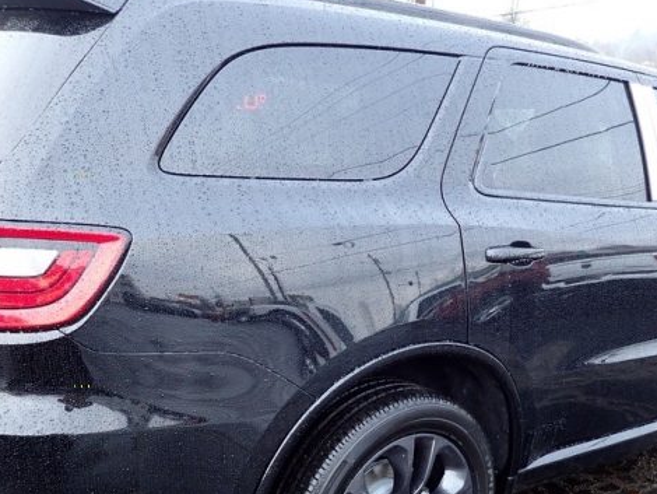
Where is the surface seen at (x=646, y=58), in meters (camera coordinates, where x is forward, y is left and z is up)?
(50.72, -21.13, 12.46)

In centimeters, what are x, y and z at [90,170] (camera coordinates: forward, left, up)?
(173, 53, 17)

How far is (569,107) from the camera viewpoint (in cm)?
274

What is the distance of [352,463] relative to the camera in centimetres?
202

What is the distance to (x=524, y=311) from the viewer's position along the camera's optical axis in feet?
7.78

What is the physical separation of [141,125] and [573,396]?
5.67 ft

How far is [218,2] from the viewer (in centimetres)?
201

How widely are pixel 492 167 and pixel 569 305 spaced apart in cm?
54

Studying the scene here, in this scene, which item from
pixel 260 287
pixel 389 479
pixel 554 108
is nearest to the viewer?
pixel 260 287

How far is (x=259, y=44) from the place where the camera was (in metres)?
2.03

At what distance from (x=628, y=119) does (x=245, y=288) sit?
6.08 feet

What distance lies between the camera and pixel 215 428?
1812 mm

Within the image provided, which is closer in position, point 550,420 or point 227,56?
point 227,56

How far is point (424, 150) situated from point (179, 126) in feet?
2.53

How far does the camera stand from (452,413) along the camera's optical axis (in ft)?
7.33

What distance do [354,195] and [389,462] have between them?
2.63 ft

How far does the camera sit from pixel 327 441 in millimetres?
2036

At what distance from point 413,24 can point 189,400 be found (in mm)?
1352

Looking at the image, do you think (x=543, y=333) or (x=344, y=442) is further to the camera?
(x=543, y=333)

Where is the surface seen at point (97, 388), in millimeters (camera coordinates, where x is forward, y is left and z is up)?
(1687, 518, -317)

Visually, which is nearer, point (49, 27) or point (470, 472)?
point (49, 27)

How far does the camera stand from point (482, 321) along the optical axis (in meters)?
2.27

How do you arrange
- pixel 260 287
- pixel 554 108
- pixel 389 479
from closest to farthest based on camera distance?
1. pixel 260 287
2. pixel 389 479
3. pixel 554 108
